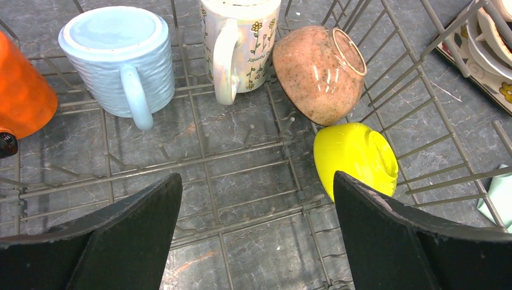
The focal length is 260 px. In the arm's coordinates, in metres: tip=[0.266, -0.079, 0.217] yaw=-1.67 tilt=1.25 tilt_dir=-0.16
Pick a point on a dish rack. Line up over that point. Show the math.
Dish rack: at (256, 241)
Going straight down, the gripper lands at: (230, 216)
Error right in the picture ≈ 0.034 m
Error up in the picture ≈ -0.032 m
Picture right, in the arm's axes = (cos(yaw), sin(yaw)) = (cos(-1.67), sin(-1.67)) = (-0.099, -0.995)
Picture up, in the arm's axes = (-sin(yaw), cos(yaw)) = (0.995, -0.099)
Move = error right · picture right + error up · picture up = 0.034 · (-0.099, -0.995) + (-0.032) · (0.995, -0.099) = (-0.035, -0.031) m
New position = tip + move = (0.266, -0.079) + (-0.035, -0.031) = (0.231, -0.110) m
Length of the move = √((-0.035)² + (-0.031)²) = 0.047 m
Lined up already (within 0.02 m)? 0.047 ≥ 0.02, so no
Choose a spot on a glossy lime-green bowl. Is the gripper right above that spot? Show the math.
Glossy lime-green bowl: at (352, 150)
Going straight down, the gripper lands at: (230, 216)
Error right in the picture ≈ 0.114 m
Error up in the picture ≈ 0.054 m
Picture right, in the arm's axes = (cos(yaw), sin(yaw)) = (cos(-1.67), sin(-1.67)) = (-0.099, -0.995)
Picture up, in the arm's axes = (-sin(yaw), cos(yaw)) = (0.995, -0.099)
Move = error right · picture right + error up · picture up = 0.114 · (-0.099, -0.995) + 0.054 · (0.995, -0.099) = (0.042, -0.119) m
New position = tip + move = (0.266, -0.079) + (0.042, -0.119) = (0.308, -0.198) m
Length of the move = √(0.042² + (-0.119)²) = 0.126 m
Lined up (within 0.02 m)? 0.126 ≥ 0.02, so no
